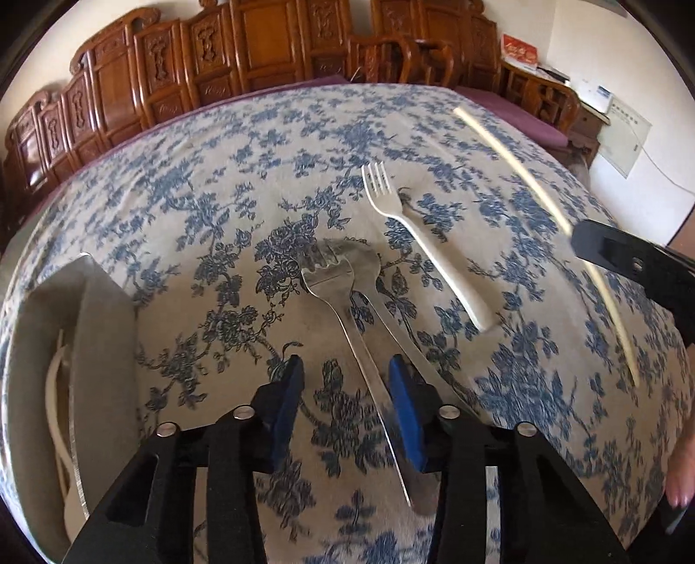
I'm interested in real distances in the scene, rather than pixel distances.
pixel column 418, row 519 to pixel column 345, row 136 dist: 35 cm
pixel column 167, row 215 to pixel column 297, row 465 dist: 24 cm
pixel column 334, row 96 to pixel column 372, row 500 dist: 53 cm
more remote of pixel column 418, row 519 and pixel column 167, row 215: pixel column 167, row 215
camera range to pixel column 334, row 96: 38 cm
pixel column 345, row 136 depth from viewpoint: 27 cm
